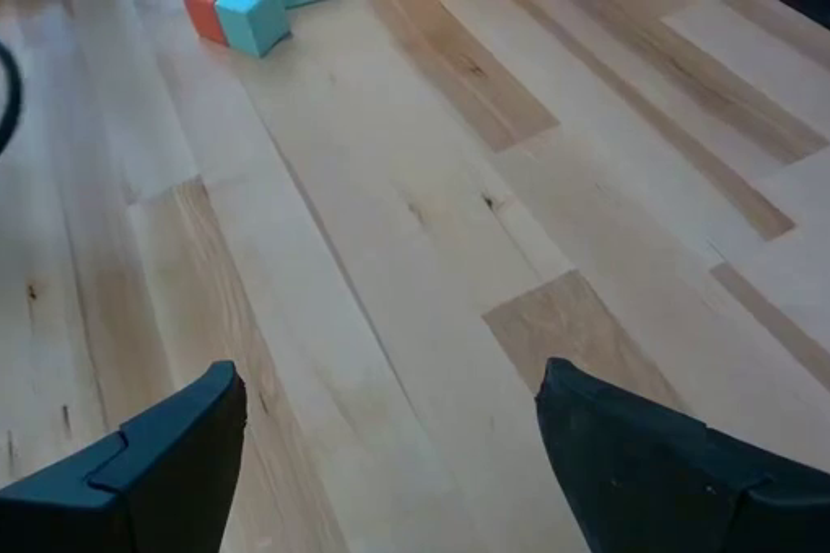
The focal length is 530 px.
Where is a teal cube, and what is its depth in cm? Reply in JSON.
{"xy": [251, 39], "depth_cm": 32.1}
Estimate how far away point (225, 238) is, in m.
0.266
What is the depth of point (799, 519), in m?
0.051
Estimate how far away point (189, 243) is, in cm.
26.8
